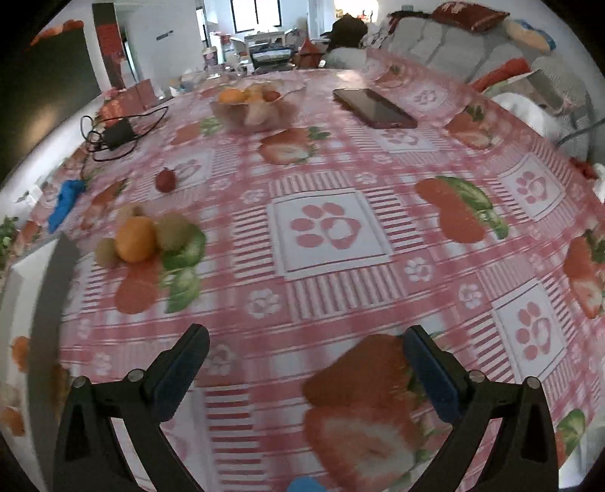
In this photo, of the spot at pixel (479,299) and the spot at pixel (129,155), the more distant one is the spot at pixel (129,155).
The distance between the camera and the spot at pixel (235,326) comes out to 12.1 cm.
From the viewpoint of this photo, the spot at pixel (376,204) is 16.9 cm away.
From the spot at pixel (289,148) to the spot at pixel (129,155) it is 28.4 cm.
Looking through the camera, the spot at pixel (221,215) is about 17.1 cm away.
